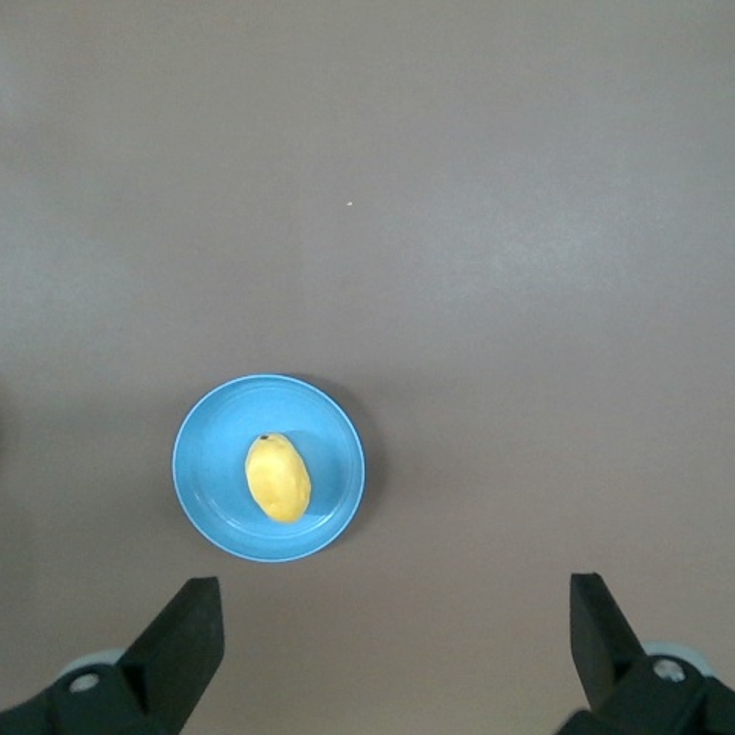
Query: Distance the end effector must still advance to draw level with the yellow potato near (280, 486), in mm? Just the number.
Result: 399
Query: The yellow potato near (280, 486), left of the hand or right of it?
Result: left
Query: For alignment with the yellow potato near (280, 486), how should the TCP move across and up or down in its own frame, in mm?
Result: left: 135, then down: 99
